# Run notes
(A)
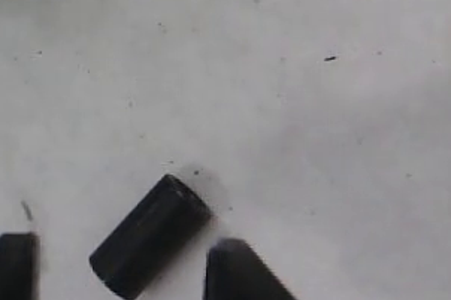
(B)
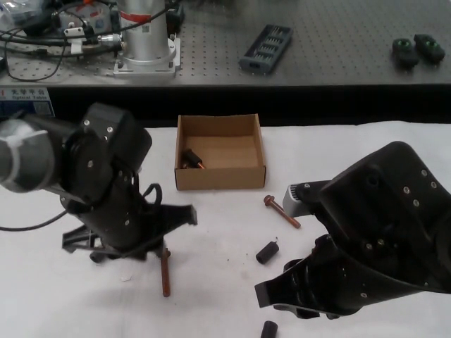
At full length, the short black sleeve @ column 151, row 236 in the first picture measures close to 36 mm.
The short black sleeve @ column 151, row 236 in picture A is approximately 17 mm in width.
